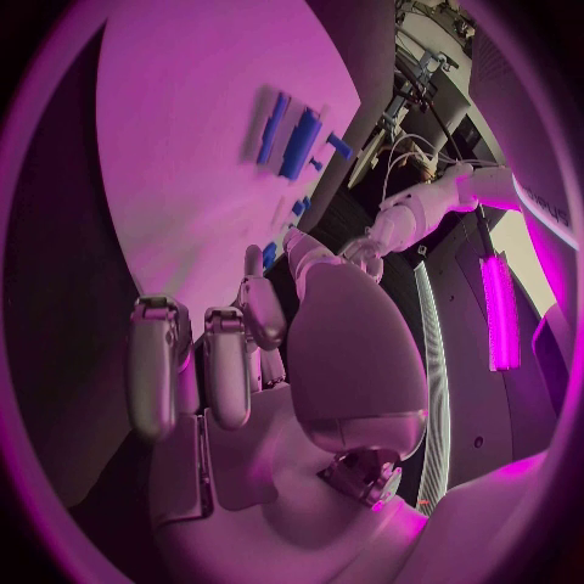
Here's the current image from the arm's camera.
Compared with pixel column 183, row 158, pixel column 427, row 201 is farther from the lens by 8.3 inches.
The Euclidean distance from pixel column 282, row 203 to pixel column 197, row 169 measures 7.5 inches.
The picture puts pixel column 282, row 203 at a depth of 10.5 inches.
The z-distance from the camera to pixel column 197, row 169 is 3.7 inches.
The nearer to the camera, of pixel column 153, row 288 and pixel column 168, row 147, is pixel column 168, row 147.
